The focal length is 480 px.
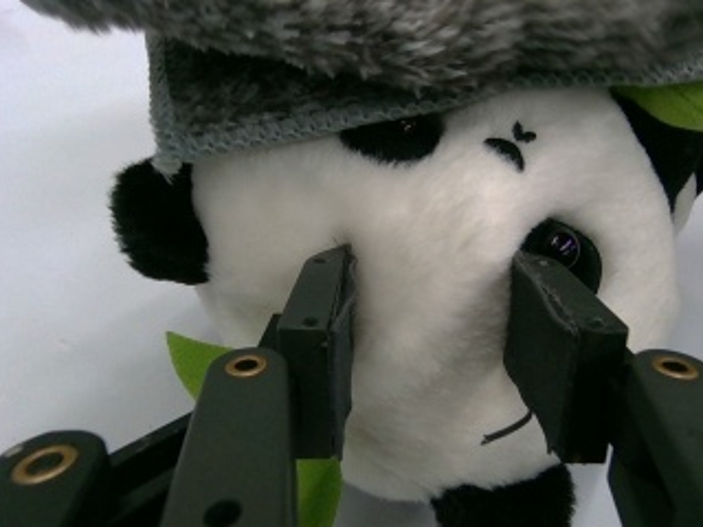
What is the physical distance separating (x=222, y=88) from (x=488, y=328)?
0.259ft

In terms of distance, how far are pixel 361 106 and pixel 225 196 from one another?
0.149ft

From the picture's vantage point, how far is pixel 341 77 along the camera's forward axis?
4.23 inches

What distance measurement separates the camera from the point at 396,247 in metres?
0.115

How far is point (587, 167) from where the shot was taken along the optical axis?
4.33 inches

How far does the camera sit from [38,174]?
8.12 inches

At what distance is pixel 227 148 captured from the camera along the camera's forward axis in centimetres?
11.3

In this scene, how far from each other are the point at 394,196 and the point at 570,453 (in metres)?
0.069

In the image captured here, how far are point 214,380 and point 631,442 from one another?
60 mm

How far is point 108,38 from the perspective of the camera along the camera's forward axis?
11.19 inches

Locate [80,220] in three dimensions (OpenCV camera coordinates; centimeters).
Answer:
(-10.6, -1.7, 19.5)

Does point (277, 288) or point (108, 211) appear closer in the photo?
point (277, 288)

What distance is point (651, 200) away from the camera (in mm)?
102

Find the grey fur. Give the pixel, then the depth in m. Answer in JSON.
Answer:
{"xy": [418, 42], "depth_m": 0.095}

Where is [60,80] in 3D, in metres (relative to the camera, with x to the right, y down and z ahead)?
(-0.145, -0.092, 0.250)

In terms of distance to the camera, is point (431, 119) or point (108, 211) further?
point (108, 211)

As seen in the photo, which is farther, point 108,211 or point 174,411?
point 108,211

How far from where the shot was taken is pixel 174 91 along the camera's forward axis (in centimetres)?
11.0
